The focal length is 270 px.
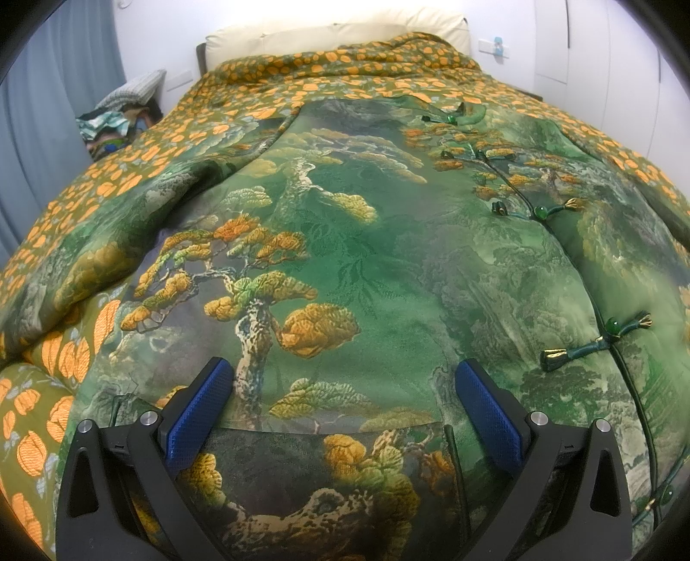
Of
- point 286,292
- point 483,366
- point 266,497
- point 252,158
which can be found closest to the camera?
point 266,497

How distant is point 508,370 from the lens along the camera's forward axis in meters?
0.088

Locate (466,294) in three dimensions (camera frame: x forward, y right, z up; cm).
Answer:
(11.2, 5.7, -0.4)

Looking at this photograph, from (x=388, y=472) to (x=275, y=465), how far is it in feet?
0.124

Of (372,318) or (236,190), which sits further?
(236,190)

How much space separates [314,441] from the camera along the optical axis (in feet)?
0.260

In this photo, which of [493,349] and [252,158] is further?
[252,158]

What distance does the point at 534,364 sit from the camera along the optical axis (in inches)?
3.40

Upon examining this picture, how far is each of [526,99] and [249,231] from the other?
1172mm

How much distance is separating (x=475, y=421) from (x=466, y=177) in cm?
18.4

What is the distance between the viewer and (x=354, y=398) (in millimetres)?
89

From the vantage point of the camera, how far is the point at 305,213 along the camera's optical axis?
15.2 cm

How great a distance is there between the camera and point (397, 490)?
66 mm

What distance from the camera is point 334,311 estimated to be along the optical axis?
113 mm

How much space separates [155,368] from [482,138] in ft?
1.216

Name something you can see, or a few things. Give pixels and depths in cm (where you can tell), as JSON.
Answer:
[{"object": "large green padded jacket", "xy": [354, 241], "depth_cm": 13.7}, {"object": "cream headboard", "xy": [337, 39]}]

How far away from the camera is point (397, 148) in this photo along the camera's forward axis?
0.707 ft

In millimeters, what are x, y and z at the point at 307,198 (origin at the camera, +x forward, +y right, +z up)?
(160, -22, 55)
